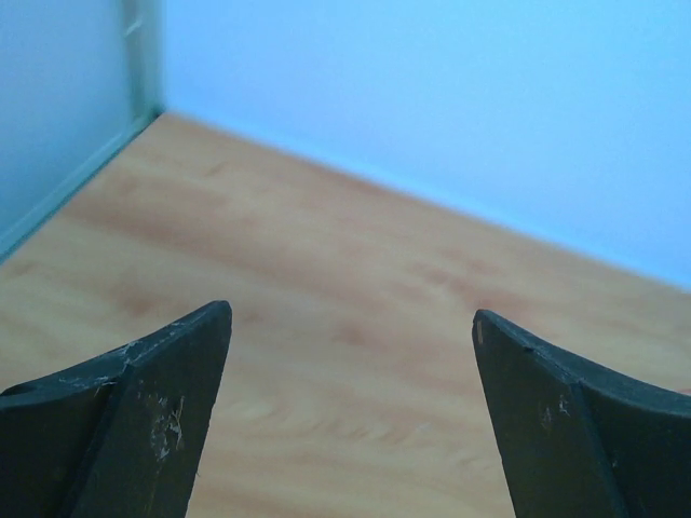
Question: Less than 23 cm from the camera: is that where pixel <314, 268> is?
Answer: No.

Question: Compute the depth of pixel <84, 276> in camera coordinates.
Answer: Roughly 34.7 cm.

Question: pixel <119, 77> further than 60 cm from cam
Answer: No.

